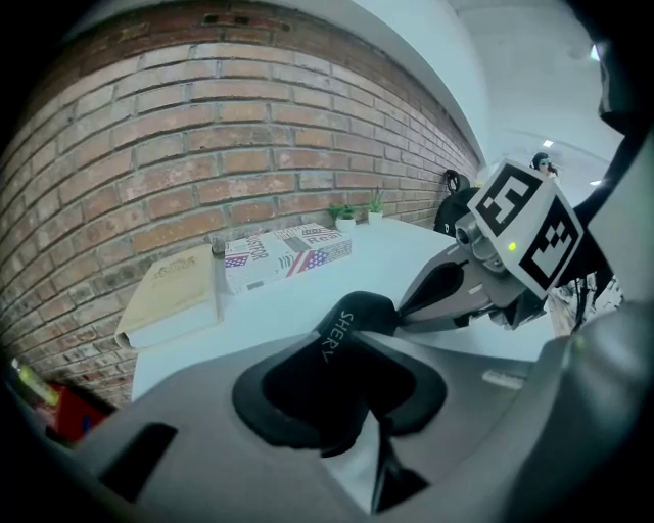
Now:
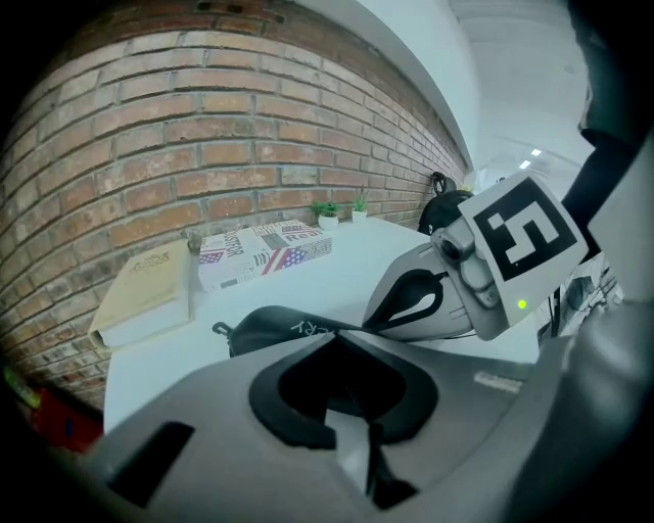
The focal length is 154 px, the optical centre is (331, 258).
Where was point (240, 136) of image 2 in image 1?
[258, 144]
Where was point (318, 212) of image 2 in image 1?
[335, 215]
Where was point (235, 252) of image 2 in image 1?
[260, 256]
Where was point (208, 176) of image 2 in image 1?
[230, 183]
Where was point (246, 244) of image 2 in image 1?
[270, 248]
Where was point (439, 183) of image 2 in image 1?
[453, 180]
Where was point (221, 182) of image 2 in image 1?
[242, 188]
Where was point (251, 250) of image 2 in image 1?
[276, 253]
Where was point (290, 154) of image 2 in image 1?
[307, 160]
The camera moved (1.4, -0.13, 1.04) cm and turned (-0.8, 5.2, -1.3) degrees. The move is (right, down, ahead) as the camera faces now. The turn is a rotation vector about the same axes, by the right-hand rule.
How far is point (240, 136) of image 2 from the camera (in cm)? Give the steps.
In image 1: (258, 144)
Lens distortion: too large to triangulate
Estimated depth ≈ 25.7 cm
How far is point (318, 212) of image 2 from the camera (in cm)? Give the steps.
In image 1: (335, 215)
Lens distortion: small
Corrected for the turn = (335, 215) rotated by (0.8, -5.2, 1.3) degrees = (322, 213)
Shift in x = 322 - 318 = 4 px, too small to triangulate
Estimated depth ≈ 45.8 cm
